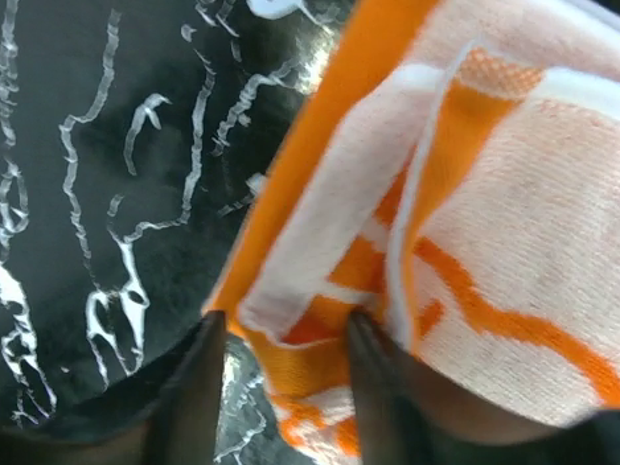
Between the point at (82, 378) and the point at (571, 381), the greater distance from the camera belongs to the point at (82, 378).
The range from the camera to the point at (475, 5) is 10 cm.
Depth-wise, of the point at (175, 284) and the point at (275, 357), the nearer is the point at (275, 357).
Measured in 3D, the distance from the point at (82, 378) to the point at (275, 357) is 11 cm.
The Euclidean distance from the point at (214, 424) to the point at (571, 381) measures 8 cm.
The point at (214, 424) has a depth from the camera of 11 cm.
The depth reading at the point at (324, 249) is 13 cm.
